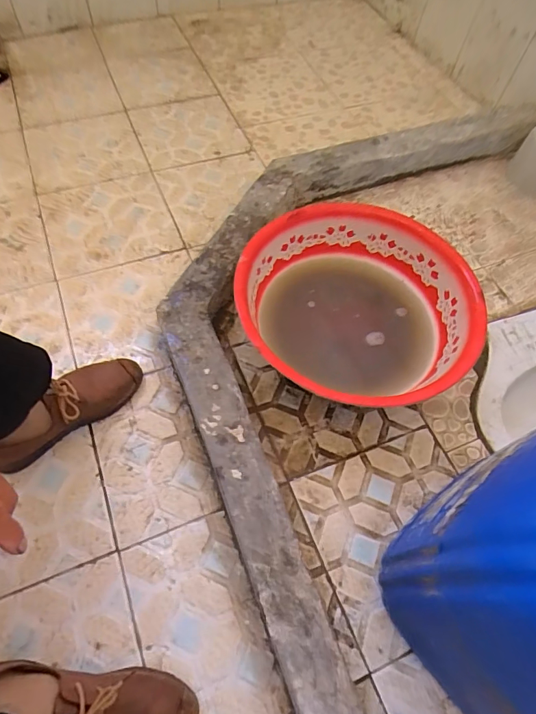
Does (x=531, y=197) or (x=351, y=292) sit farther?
(x=531, y=197)

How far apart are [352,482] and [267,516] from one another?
166 millimetres

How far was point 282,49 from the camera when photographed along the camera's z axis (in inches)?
44.90

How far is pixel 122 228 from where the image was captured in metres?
0.872

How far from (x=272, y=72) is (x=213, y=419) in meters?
1.043

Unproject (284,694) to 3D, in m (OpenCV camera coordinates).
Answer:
(0.020, 0.404, 0.506)

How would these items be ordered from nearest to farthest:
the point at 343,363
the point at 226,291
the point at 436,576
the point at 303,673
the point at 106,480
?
the point at 436,576
the point at 303,673
the point at 106,480
the point at 343,363
the point at 226,291

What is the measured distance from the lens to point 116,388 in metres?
0.636

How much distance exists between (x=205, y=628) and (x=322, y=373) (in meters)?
0.382

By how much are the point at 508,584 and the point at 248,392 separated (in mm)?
464

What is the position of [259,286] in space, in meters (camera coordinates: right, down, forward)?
(-0.015, -0.123, 0.738)

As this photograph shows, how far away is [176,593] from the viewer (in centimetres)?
55.0

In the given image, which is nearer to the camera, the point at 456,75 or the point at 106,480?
the point at 106,480

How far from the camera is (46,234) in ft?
2.742

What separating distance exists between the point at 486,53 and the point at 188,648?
55.75 inches

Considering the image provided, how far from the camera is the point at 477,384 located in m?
0.726

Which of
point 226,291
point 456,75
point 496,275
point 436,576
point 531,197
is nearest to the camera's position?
point 436,576

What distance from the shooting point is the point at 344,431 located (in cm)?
67.6

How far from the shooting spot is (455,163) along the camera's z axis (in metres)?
1.010

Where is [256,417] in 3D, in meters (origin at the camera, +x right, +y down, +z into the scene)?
(-0.019, 0.097, 0.676)

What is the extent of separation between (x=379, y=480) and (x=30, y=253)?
756 millimetres

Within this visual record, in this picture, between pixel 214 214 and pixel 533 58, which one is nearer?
pixel 214 214

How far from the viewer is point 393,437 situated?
2.218 ft
